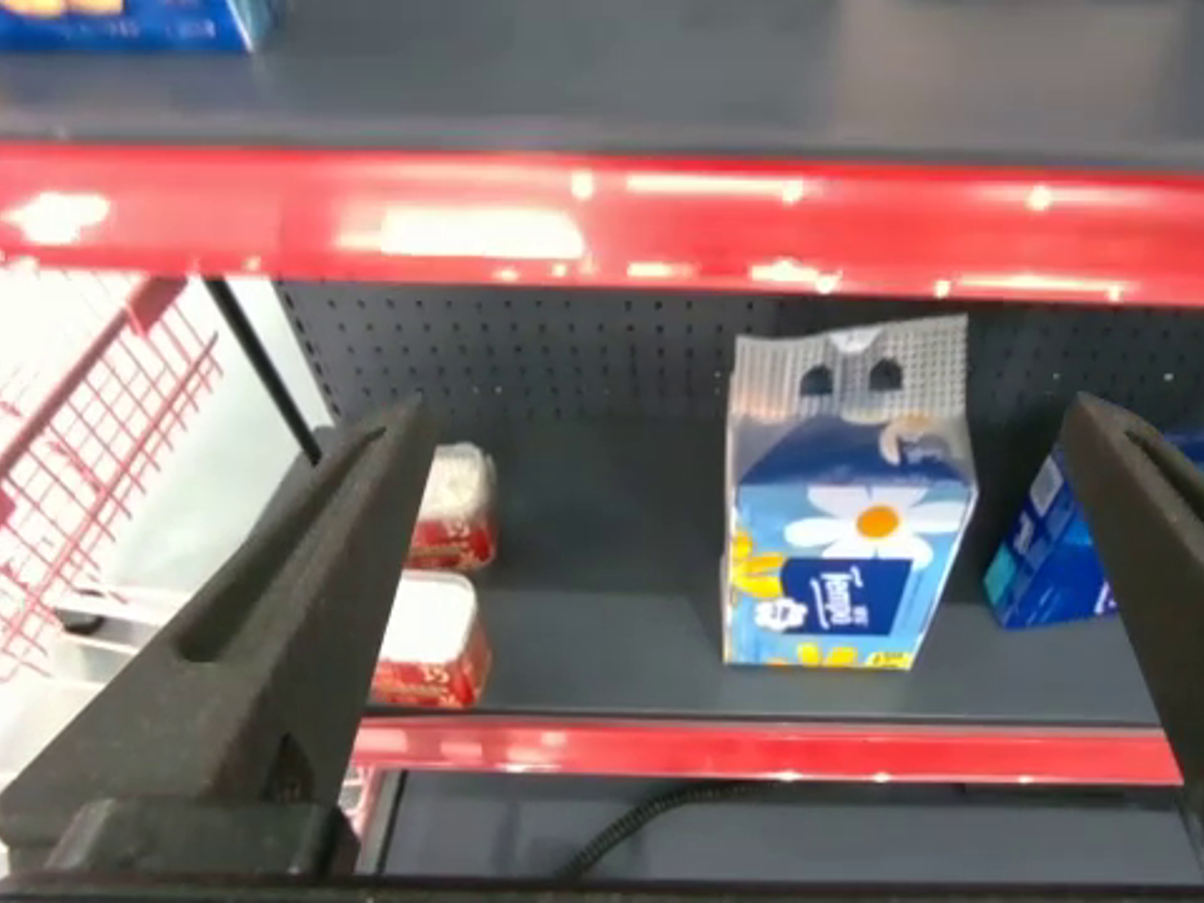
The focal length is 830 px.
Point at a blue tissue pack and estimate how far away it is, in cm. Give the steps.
Location: (851, 487)
Opposite edges: (728, 486), (974, 494)
Span in the image = √((974 − 728)² + (494 − 486)²) = 246 px
True span ≈ 13.5 cm
Distance = focal length × true span / span in the image = 830 × 13.5 / 246 = 45.5 cm
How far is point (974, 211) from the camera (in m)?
0.257
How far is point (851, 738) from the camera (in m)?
0.569
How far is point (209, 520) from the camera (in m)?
1.321
